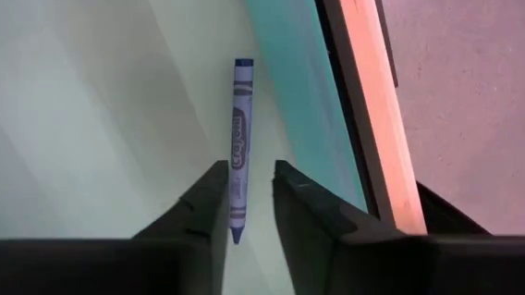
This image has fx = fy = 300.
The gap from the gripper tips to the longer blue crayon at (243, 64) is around 5 cm.
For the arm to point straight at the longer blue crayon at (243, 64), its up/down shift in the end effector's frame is 3 cm up.
